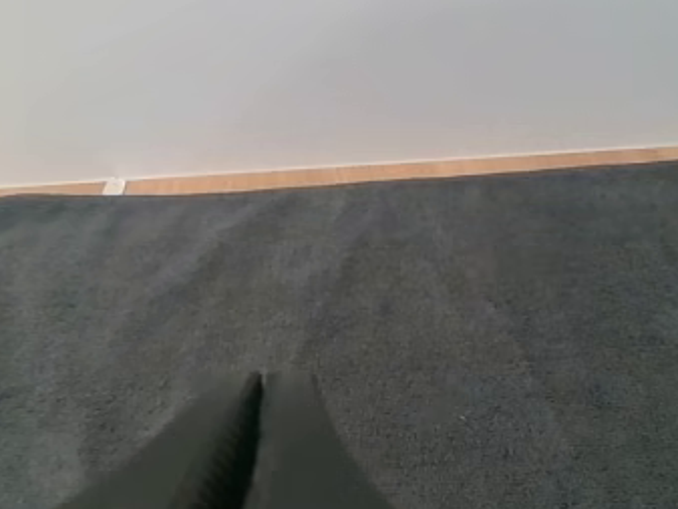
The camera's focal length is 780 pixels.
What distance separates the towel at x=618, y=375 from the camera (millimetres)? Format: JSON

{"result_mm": 314}

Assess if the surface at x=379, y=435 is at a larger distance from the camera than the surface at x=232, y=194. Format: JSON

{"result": false}

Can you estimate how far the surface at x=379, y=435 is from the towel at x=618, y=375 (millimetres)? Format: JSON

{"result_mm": 100}

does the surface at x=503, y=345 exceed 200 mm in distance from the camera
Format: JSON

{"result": true}

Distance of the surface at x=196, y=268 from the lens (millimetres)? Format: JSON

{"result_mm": 397}

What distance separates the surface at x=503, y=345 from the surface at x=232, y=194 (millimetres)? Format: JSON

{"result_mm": 200}

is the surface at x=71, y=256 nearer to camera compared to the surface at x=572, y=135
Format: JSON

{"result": true}

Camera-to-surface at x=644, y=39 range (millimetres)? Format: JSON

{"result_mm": 448}

